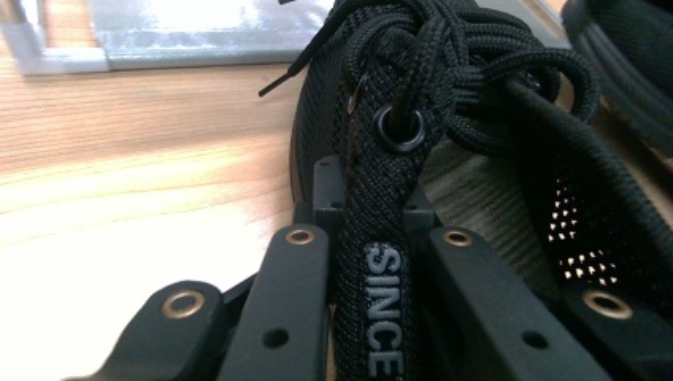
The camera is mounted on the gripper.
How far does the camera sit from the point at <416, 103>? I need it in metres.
Maybe 0.08 metres.

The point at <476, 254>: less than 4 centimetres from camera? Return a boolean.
False

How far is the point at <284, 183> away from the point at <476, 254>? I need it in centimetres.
Close to 12 centimetres.

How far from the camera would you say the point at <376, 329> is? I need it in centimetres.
I'd say 7 centimetres.

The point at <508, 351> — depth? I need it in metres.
Estimated at 0.05 metres.

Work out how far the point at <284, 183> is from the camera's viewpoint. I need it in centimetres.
I'd say 17 centimetres.

